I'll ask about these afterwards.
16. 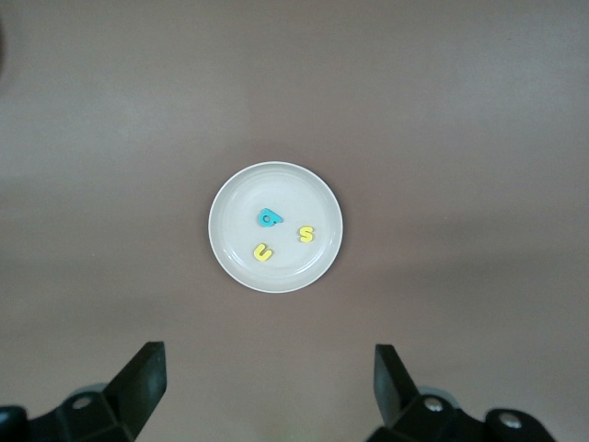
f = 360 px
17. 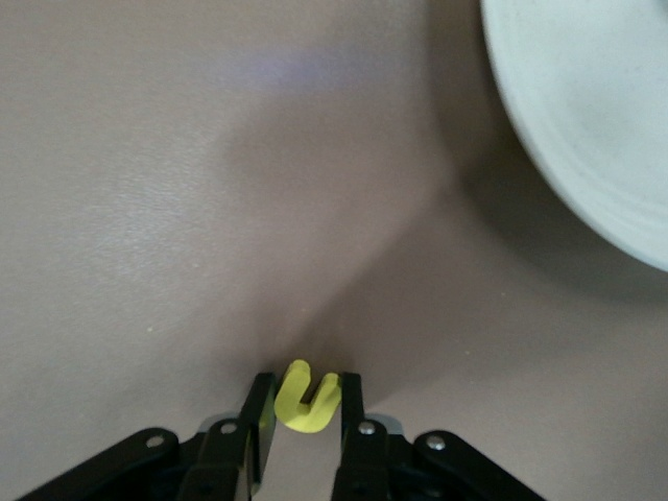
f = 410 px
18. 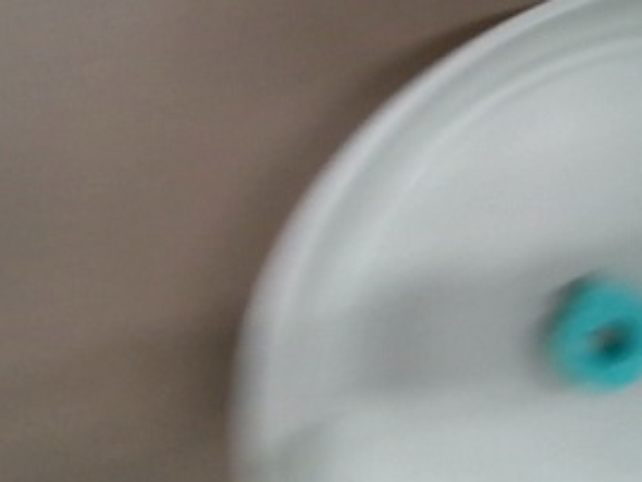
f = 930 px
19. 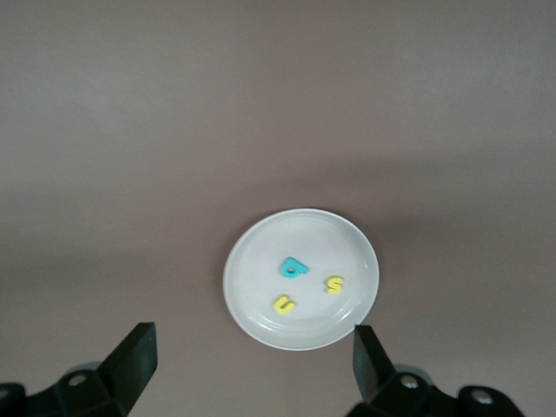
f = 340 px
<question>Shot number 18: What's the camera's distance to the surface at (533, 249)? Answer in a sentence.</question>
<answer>The camera is 21.1 cm from the surface at (533, 249).</answer>
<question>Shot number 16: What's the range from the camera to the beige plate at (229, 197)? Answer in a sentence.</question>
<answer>I'd say 53.2 cm.</answer>
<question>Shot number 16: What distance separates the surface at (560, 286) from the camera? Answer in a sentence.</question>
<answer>It's 56.0 cm away.</answer>
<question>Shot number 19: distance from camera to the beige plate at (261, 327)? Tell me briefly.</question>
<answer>45.4 cm or so.</answer>
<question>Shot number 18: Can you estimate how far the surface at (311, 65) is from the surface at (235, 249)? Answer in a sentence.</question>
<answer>The distance is about 4.6 cm.</answer>
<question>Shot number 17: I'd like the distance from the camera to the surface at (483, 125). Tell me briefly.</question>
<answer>13.9 cm or so.</answer>
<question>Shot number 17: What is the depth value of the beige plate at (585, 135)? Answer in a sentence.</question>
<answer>I'd say 13.3 cm.</answer>
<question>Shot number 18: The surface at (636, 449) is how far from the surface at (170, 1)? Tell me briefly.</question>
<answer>Approximately 15.5 cm.</answer>
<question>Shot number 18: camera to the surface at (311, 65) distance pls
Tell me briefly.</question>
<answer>Looks like 20.2 cm.</answer>
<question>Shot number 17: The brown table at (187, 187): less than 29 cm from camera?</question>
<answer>yep</answer>
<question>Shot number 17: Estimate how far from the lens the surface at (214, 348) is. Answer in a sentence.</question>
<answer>That's 15.5 cm.</answer>
